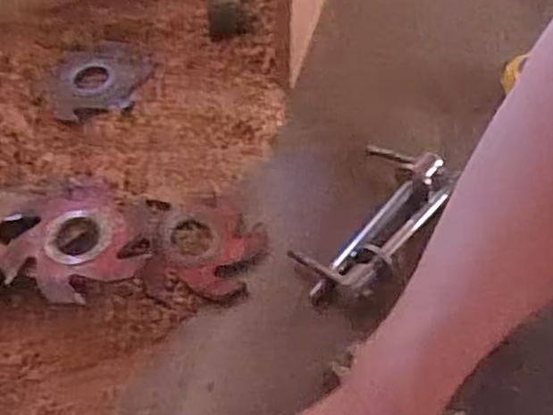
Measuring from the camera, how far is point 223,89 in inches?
26.70

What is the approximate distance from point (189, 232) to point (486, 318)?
0.29 metres

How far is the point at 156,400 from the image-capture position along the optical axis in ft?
1.63

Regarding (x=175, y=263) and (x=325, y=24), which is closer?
(x=175, y=263)

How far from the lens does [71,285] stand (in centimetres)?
50.1

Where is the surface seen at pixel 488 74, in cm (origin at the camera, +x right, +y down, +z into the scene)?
(21.3, -13.3, 68.2)

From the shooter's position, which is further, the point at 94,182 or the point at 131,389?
the point at 94,182

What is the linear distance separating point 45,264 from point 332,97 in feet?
1.03

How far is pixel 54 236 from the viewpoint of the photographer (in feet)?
1.74

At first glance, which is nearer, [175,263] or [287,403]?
[287,403]

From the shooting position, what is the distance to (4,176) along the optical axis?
60.9cm

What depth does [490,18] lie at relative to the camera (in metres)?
0.74

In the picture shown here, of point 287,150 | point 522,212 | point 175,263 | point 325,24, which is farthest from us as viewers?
point 325,24

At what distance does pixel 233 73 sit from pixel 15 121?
0.701 feet

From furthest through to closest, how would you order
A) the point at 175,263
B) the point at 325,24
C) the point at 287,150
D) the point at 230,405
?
the point at 325,24
the point at 287,150
the point at 175,263
the point at 230,405

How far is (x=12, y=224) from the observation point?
539 mm

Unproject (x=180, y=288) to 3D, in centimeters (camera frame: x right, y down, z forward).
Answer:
(-7.6, 6.4, 54.0)

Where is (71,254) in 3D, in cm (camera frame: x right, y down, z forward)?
(-15.7, 3.6, 52.0)

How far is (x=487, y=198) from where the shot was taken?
1.141 feet

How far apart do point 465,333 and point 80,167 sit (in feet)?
1.25

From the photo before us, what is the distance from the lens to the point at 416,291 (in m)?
0.37

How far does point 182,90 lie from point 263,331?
27.2cm

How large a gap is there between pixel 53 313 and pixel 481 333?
0.33 m
